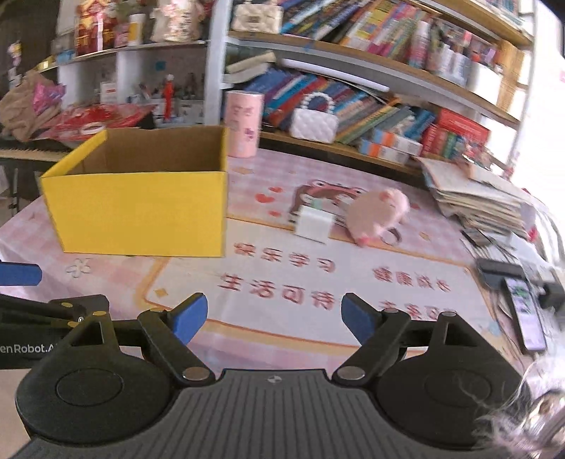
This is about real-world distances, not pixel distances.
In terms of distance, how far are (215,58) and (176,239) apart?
0.569 m

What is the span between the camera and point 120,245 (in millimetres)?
300

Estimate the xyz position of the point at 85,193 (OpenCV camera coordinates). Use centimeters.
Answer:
(-21.6, -4.7, 24.8)

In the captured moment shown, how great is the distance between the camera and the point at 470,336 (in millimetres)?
64

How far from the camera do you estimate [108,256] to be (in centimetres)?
30.4

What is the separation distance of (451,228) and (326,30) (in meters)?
0.623

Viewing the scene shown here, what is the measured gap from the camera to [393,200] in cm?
35.4

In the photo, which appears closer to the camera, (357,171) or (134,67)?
(357,171)

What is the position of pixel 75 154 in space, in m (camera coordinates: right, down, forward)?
(-0.292, -0.118, 0.299)

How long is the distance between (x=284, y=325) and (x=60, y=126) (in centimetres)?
91.0

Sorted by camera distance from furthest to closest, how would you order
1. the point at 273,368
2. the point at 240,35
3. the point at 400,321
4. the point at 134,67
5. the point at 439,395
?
the point at 134,67 → the point at 240,35 → the point at 273,368 → the point at 400,321 → the point at 439,395

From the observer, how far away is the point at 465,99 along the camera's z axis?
1.915ft

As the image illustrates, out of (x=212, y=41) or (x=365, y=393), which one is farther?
(x=212, y=41)

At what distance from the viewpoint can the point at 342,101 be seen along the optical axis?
26.85 inches

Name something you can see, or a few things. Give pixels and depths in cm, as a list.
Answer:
- printed mat [318,282]: 32.6 cm

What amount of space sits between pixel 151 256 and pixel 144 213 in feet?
0.224

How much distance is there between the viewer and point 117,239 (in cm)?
29.4

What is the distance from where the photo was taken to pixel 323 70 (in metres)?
0.623
